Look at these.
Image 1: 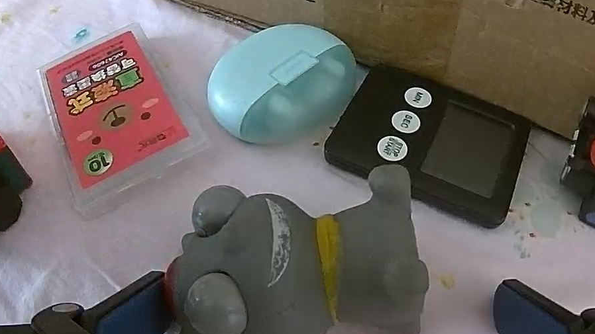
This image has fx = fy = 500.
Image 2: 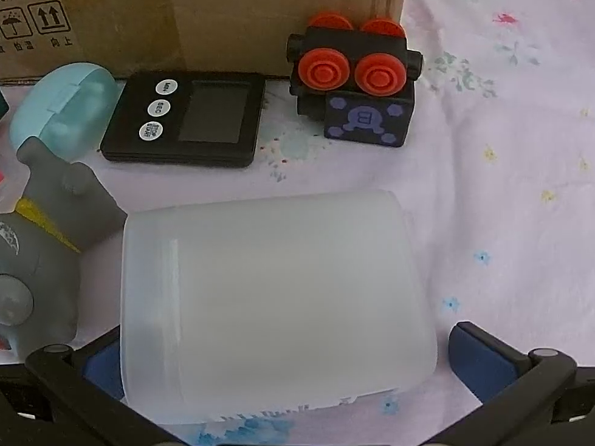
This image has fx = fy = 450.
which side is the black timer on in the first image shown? Right
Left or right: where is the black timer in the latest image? Left
